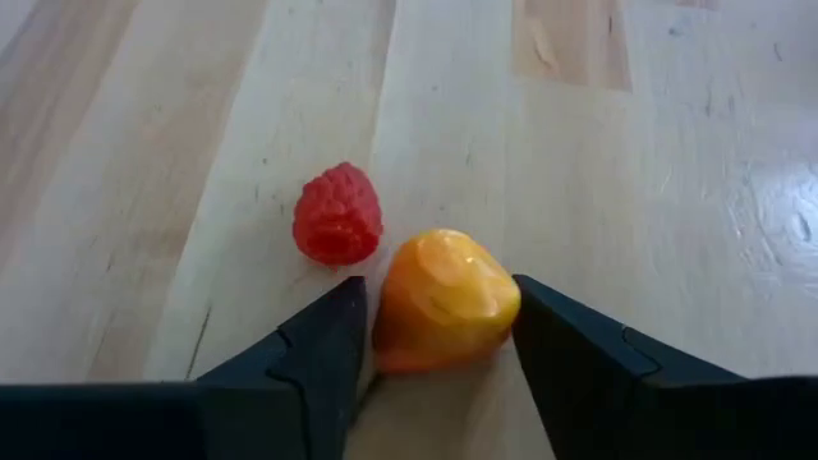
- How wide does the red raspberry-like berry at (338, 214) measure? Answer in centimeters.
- 2.3 cm
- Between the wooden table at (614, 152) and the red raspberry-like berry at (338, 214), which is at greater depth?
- the wooden table
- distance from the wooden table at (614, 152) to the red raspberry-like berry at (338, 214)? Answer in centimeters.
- 9.4 cm
